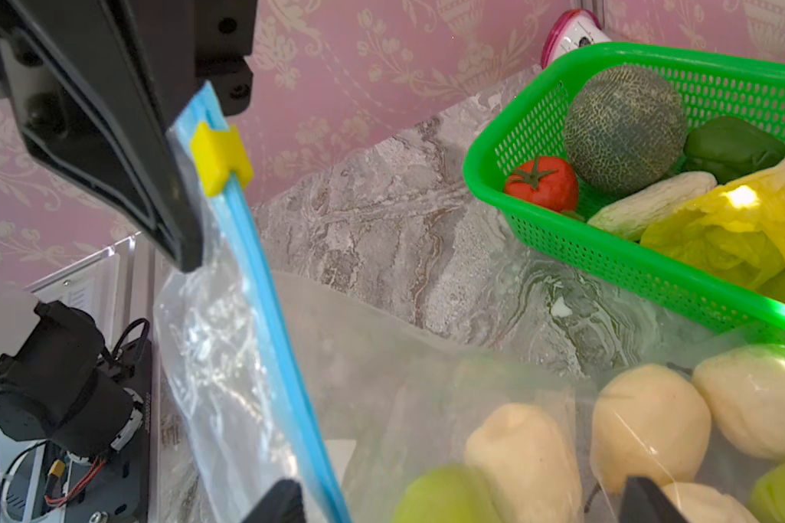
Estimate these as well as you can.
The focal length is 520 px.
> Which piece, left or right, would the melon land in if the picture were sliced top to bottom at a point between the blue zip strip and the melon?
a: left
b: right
b
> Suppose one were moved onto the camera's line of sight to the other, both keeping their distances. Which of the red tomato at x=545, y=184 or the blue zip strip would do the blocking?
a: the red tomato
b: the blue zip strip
b
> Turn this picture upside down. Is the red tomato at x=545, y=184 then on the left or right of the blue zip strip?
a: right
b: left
b
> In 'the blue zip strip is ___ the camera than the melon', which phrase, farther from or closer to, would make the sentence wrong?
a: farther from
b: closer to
a
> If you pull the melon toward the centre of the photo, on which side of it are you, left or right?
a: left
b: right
a
